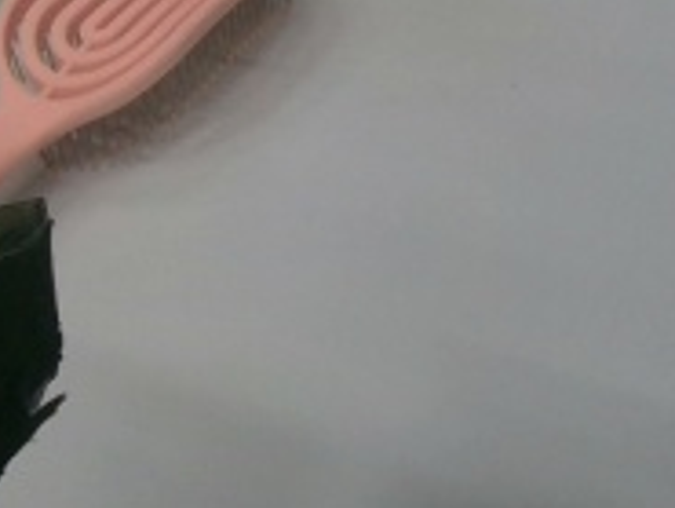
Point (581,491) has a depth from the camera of 16.5 centimeters.
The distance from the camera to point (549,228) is 21.3 centimeters.
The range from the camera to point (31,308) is 8.1 centimeters.
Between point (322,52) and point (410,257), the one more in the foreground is point (410,257).
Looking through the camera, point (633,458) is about 16.9 centimeters away.
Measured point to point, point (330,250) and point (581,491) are 8.6 centimeters apart.
